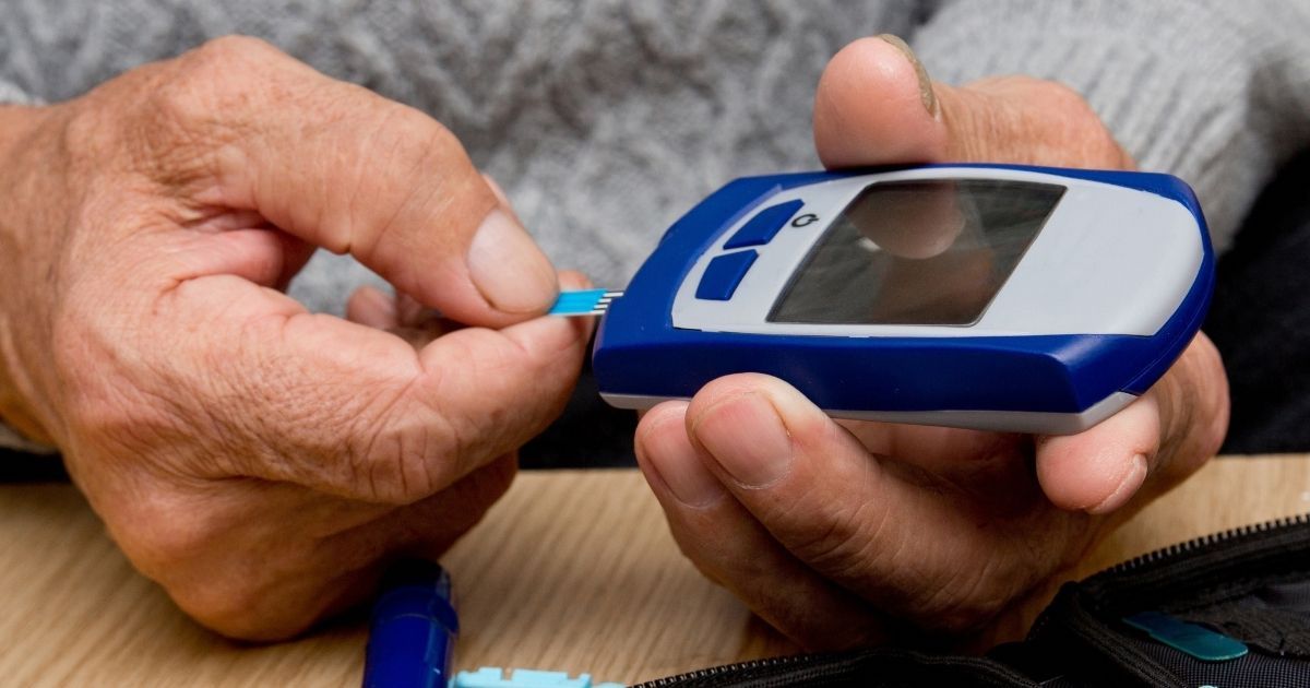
What is the longest dimension of the blue plastic casing near (880, 359)? Round it. Say it as you would aloud.
nine centimetres
what depth is the white plastic panel near (1041, 294) at
Round it. Say it as you would aloud.
twenty-nine centimetres
From the image, estimate how long the white plastic panel near (1041, 294) really is. Round it. Say it as you would aloud.
eight centimetres
